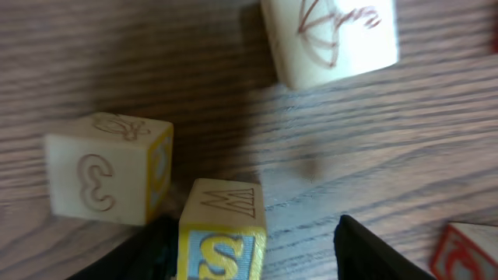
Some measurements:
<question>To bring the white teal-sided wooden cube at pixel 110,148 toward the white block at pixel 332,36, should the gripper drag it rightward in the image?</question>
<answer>yes</answer>
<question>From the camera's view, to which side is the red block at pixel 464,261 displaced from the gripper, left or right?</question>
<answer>right</answer>
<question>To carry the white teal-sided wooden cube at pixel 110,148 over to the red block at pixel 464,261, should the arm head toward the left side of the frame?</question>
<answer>no</answer>
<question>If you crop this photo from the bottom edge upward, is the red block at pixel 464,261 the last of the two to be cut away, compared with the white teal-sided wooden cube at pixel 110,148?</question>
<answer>no</answer>
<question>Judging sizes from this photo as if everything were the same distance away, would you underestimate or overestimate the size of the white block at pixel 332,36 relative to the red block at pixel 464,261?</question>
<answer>overestimate</answer>
